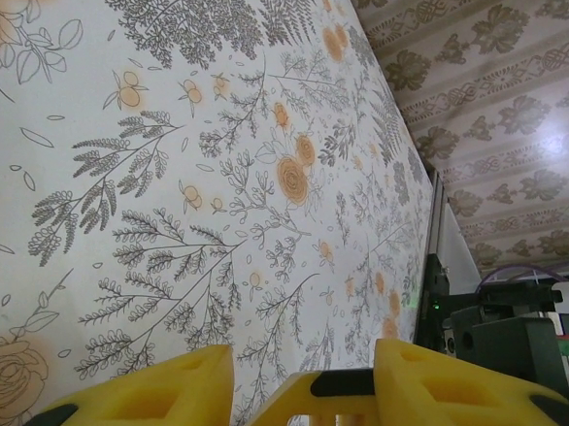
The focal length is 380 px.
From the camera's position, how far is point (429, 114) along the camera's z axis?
63.6cm

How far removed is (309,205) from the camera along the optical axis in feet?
1.05

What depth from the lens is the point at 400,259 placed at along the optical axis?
45.7cm

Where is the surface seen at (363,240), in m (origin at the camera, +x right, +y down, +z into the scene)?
(0.081, 0.028, 0.386)

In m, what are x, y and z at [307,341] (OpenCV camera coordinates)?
(0.017, 0.094, 0.275)

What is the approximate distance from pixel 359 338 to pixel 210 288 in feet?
0.58

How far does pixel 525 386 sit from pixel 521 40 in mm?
603

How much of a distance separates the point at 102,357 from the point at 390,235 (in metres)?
0.35

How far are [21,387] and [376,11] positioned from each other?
0.61 m

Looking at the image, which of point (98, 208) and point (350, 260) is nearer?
point (98, 208)

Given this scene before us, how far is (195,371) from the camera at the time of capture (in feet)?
0.25

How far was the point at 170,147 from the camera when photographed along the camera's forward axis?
21.7 centimetres

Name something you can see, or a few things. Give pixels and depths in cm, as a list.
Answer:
- green light (436, 306): 46.9 cm

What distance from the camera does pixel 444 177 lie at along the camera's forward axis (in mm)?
698

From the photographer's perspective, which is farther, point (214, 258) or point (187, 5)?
point (187, 5)

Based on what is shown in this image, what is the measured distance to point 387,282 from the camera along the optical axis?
41.2 cm

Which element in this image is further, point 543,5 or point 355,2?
point 355,2

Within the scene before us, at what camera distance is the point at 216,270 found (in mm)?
222
